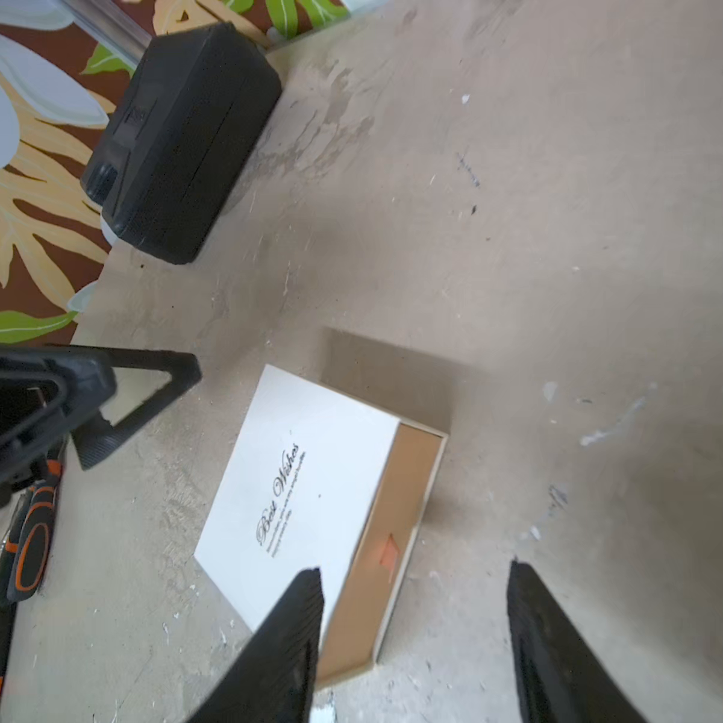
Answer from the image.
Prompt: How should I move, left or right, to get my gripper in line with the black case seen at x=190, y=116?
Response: left

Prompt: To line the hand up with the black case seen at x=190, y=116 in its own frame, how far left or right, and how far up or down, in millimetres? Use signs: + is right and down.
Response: [-181, -106]

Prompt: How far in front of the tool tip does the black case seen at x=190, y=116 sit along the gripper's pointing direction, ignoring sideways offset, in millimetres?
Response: 310

